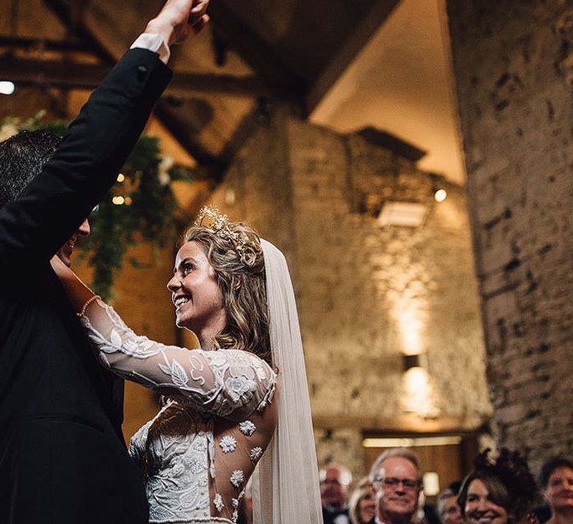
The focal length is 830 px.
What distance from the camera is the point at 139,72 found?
1.29 meters

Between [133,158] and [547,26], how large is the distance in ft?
8.87

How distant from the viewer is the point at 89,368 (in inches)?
57.7

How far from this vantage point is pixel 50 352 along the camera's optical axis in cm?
136

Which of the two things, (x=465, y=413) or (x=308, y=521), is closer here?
(x=308, y=521)

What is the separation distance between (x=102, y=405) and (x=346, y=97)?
23.8 ft

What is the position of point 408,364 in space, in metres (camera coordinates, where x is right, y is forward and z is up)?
(1.27, 8.57, -1.06)

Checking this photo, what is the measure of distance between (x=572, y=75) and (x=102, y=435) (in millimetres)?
4205

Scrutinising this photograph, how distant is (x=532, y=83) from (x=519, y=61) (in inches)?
9.1

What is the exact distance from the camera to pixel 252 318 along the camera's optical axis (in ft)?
6.69

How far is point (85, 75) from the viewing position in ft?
28.1

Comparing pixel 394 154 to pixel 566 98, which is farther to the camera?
pixel 394 154

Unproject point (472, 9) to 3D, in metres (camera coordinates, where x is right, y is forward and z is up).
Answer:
(1.33, 5.86, 1.80)

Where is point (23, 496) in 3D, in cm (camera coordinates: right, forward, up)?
(-41, 129, -37)

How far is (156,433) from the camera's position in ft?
6.14

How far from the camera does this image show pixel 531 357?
512cm

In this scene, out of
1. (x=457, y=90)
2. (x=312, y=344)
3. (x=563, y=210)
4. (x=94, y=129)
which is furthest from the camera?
(x=312, y=344)

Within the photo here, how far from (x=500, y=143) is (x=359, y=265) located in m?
3.40

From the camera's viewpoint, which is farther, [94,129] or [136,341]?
[136,341]

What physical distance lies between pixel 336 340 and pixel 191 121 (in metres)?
3.94

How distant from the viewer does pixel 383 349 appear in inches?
336

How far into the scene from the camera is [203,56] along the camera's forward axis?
9.60 m

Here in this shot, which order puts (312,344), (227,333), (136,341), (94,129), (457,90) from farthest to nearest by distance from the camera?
(312,344)
(457,90)
(227,333)
(136,341)
(94,129)
